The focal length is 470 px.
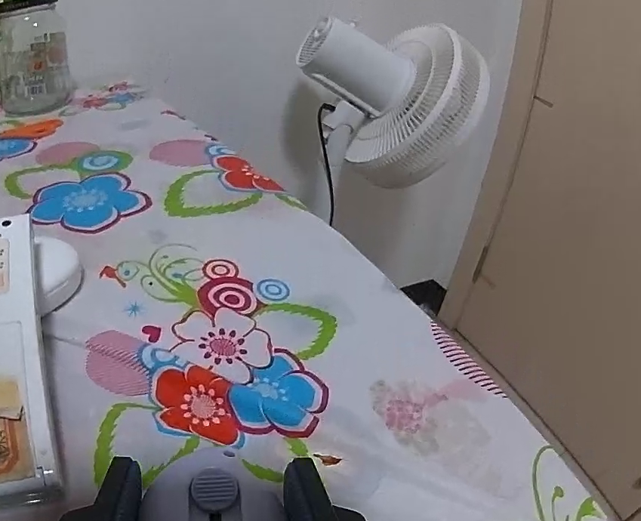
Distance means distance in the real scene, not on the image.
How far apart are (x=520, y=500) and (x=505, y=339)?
1.18 meters

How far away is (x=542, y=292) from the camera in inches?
43.40

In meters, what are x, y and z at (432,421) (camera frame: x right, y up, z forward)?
(0.044, -0.058, 0.167)

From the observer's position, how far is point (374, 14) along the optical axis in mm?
787

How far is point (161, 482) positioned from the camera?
102mm

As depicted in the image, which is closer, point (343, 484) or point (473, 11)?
point (343, 484)

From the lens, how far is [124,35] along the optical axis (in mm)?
573

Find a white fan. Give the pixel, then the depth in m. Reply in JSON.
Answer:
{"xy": [397, 102], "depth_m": 0.655}

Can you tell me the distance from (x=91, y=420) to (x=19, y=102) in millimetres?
438

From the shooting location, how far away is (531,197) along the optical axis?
1.07 m

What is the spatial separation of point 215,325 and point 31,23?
42.5 centimetres

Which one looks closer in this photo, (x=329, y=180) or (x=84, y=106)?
(x=84, y=106)

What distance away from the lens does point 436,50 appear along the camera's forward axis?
2.069 feet

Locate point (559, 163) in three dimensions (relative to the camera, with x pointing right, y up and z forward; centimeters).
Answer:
(57.0, 24.9, 98.5)

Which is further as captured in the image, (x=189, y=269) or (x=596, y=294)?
(x=596, y=294)

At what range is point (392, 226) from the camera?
1.15m

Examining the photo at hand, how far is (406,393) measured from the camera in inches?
6.94

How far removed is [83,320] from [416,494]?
0.15m
